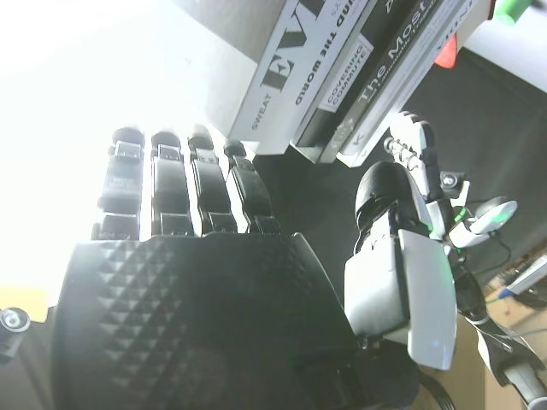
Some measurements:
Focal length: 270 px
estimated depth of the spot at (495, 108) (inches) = 27
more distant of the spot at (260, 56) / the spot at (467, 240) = spot at (467, 240)
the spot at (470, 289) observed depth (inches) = 19
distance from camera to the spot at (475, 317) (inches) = 19
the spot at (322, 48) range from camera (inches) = 6
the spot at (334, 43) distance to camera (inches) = 6
